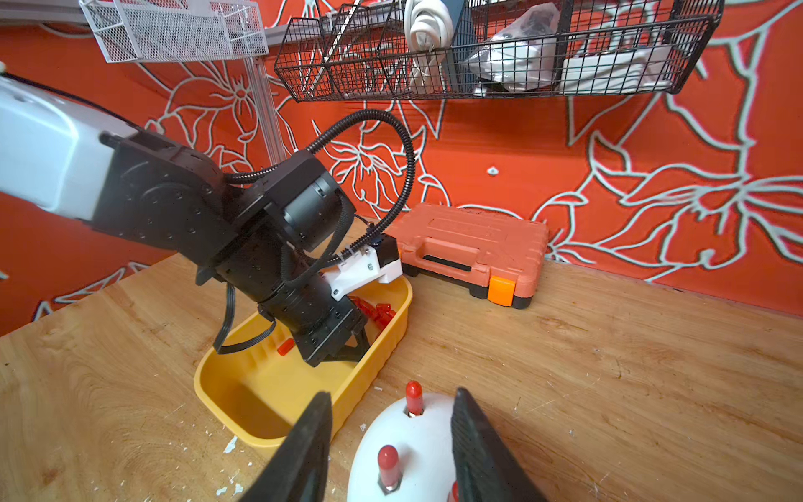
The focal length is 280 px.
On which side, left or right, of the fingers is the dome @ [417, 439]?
right
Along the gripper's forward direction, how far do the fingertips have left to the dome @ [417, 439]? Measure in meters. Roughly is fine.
0.04 meters
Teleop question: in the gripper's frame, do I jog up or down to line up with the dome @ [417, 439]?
down
